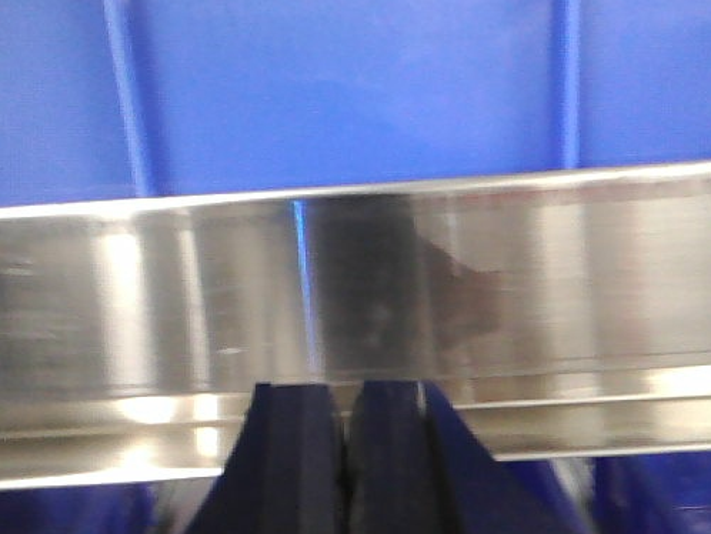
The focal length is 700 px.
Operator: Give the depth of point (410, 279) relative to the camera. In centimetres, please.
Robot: About 20.1 centimetres
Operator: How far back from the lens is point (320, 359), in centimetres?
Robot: About 20.7 centimetres
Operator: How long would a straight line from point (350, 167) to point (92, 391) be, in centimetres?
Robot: About 10.3 centimetres
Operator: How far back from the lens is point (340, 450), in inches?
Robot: About 3.8 inches
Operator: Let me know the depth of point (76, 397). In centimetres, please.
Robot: About 21.5 centimetres
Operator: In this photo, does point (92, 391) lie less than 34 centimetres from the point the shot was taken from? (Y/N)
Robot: Y
